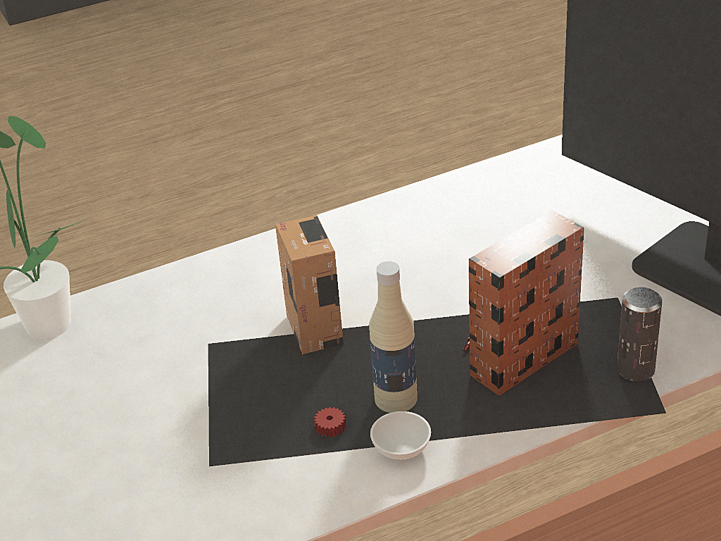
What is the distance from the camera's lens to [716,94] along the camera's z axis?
5.957 ft

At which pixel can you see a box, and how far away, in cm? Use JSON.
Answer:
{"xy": [524, 301], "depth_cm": 172.9}

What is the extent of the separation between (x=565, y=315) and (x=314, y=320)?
14.12 inches

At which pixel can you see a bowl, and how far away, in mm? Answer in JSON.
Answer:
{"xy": [400, 434], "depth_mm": 1740}

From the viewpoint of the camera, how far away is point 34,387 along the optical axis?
187.1 cm

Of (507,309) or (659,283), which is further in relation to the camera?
(659,283)

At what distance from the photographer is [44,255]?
1.82 meters

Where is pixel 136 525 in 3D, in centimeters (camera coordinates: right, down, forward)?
(-28.8, 32.7, 164.8)

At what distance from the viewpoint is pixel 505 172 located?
88.20 inches

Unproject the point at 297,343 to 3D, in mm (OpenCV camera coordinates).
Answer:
(-94, 109, 1911)

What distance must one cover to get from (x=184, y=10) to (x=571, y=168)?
2.82m

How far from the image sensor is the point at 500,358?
5.753 ft

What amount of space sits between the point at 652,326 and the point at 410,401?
345mm

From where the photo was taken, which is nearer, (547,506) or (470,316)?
(547,506)

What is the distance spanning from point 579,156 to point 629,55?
0.23 m

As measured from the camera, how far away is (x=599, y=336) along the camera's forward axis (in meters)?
1.88

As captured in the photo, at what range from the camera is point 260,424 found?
1779 mm

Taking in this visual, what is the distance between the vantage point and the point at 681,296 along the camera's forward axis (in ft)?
6.36

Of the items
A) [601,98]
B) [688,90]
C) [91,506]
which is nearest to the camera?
[91,506]
